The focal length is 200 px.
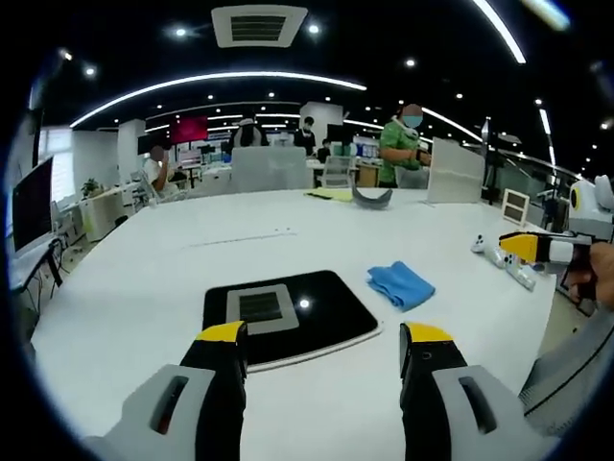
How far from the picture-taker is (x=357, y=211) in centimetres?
74.5

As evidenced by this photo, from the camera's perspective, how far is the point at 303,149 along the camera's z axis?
1157mm

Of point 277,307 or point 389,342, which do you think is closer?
point 389,342

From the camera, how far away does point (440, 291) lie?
31.0 centimetres

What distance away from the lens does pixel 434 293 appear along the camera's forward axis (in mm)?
306

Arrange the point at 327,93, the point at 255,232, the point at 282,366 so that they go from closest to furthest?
the point at 282,366 < the point at 255,232 < the point at 327,93

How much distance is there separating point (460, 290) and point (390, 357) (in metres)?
0.22

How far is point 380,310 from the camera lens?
276 millimetres

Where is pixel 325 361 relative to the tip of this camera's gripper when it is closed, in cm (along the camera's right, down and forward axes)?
(1.0, 9.2, 7.4)

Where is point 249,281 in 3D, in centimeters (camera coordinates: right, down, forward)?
(-11.9, 8.0, 33.1)

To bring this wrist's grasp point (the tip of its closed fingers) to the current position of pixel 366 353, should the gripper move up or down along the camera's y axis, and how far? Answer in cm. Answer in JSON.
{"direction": "down", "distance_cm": 8.9}

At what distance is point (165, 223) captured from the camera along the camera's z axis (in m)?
0.59

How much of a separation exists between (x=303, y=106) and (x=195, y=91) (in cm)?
312.5

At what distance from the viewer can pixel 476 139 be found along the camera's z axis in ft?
14.01

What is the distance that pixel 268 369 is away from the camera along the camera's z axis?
18.2cm

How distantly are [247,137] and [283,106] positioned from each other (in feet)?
13.38

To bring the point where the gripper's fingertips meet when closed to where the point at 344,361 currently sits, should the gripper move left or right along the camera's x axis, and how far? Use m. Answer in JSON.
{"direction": "right", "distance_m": 0.032}

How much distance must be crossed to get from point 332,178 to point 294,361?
309.3 cm

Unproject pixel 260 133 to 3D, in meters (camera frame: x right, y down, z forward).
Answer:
(-0.679, -1.177, 2.093)

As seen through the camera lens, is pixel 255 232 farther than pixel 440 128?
No

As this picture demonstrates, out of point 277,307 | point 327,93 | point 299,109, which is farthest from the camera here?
point 299,109

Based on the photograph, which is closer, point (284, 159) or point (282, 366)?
point (282, 366)

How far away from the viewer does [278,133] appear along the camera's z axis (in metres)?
5.21

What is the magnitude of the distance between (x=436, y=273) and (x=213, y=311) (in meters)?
0.41

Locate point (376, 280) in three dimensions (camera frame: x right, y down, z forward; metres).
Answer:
(0.098, 0.077, 0.330)

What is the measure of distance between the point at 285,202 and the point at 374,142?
18.129 ft

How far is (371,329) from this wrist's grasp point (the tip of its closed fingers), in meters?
0.15
